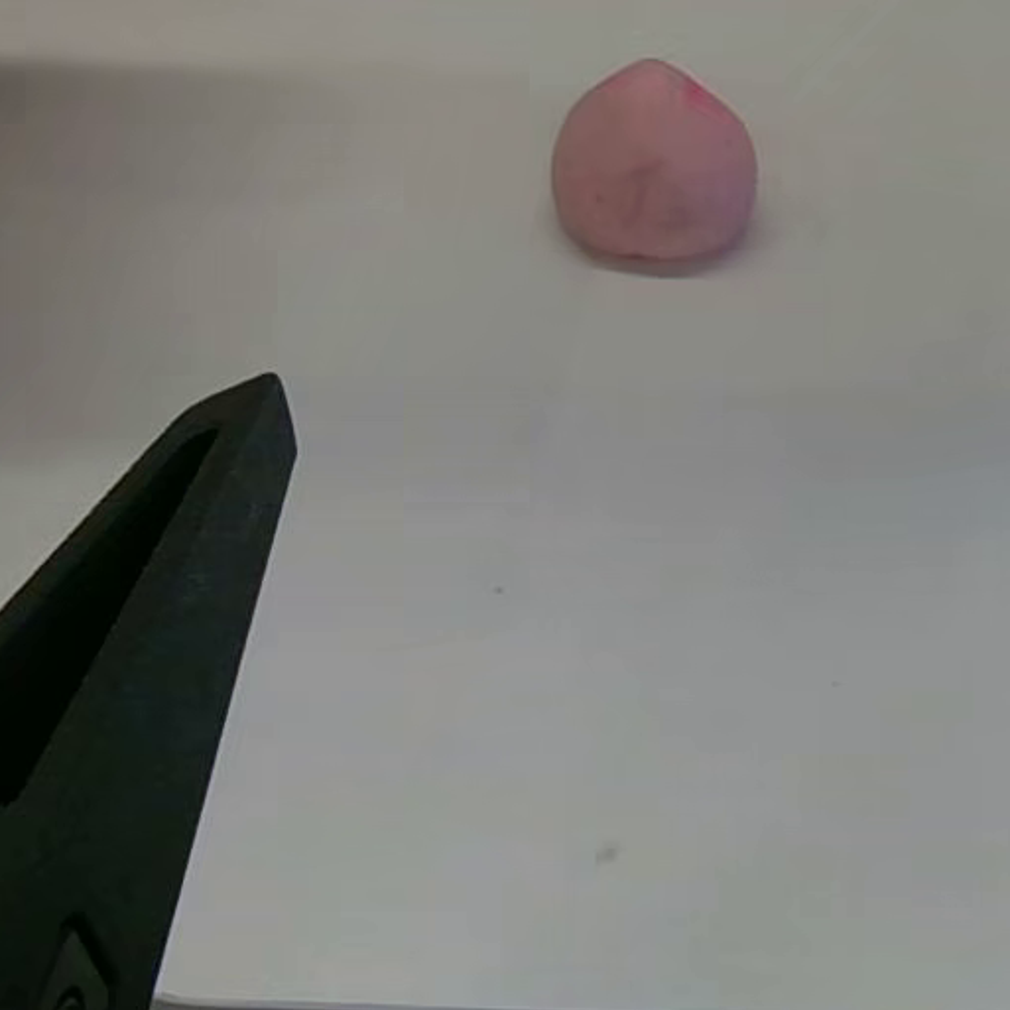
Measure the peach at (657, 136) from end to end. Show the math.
Physical size ≈ 6.3 cm
Endpoints: (646, 272), (664, 62)
Apparent size = √((664 − 646)² + (272 − 62)²) = 211 px
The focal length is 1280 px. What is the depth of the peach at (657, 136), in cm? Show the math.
Distance from the camera = focal length × physical size / apparent size = 1280 × 6.3 / 211 = 38.2 cm
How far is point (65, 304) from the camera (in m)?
0.380
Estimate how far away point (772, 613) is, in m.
0.298
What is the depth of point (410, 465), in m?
0.332
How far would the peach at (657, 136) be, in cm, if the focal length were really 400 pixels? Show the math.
Distance from the camera = focal length × physical size / apparent size = 400 × 6.3 / 211 = 11.9 cm
